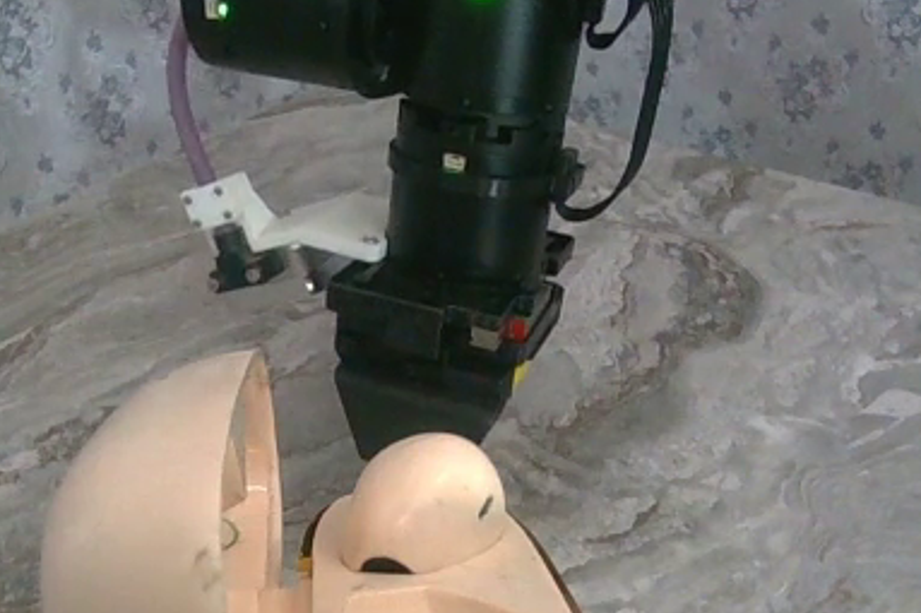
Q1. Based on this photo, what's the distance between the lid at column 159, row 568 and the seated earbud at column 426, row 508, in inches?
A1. 0.8

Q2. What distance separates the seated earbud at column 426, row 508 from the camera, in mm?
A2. 70

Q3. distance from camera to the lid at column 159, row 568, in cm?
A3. 5.7

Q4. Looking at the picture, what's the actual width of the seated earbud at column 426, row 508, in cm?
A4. 1.2

